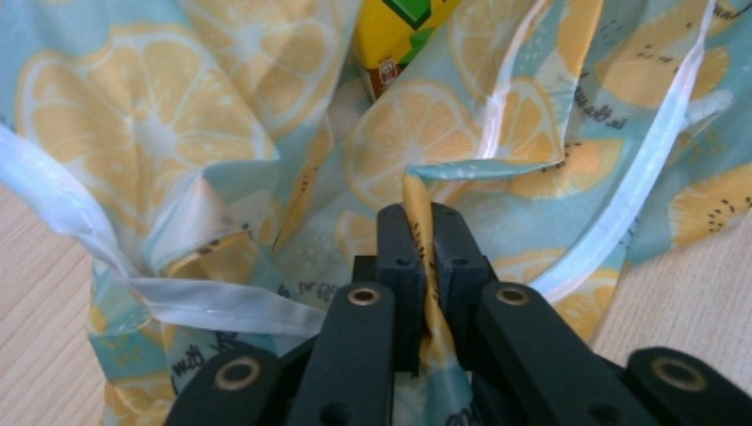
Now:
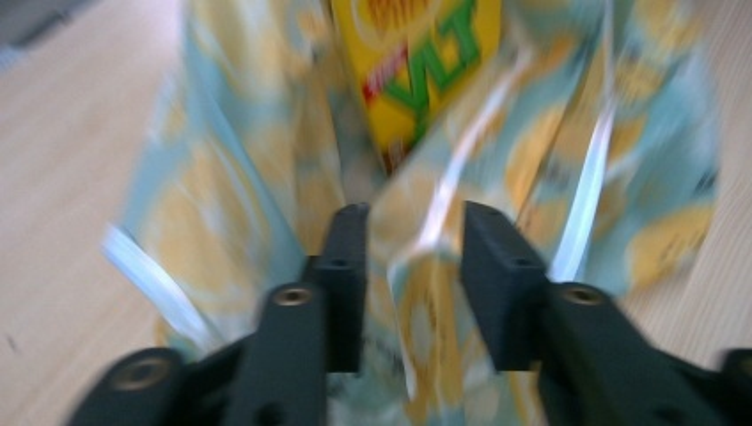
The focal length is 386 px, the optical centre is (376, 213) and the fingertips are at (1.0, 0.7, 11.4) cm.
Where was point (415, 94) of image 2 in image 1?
[415, 6]
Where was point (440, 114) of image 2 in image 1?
[444, 22]
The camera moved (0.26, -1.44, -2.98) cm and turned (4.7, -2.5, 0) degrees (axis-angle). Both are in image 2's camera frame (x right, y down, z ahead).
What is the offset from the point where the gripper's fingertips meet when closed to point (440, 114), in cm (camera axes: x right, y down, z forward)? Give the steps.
Match in image 1: (444, 22)
Lens distortion: small
With the camera's turn undone = (444, 22) rotated by (-4.7, 2.5, 0) degrees = (459, 59)
Disparity in y = 59 - 114 = -55 px
Pixels from centre = 59 - 213 = -154 px
Depth = (focal length × move down - pixels from centre × move ahead) / disparity = (386 × (-1.44) - (-154) × (-2.98)) / (-55) = (-555.84 - 458.92) / (-55) = -1014.76 / (-55) = 18.5 cm
Right of the camera = (x - centre x) × depth / focal length = (440 - 376) × 18.5 / 386 = 3.1 cm
Down from the camera = (y - centre y) × depth / focal length = (114 - 213) × 18.5 / 386 = -4.7 cm
Offset = (right, down, depth) - fingertips = (3.1, -4.7, 18.5) - (1.0, 0.7, 11.4) = (2.1, -5.4, 7.1) cm
Would closing now pinch that exact spot? no
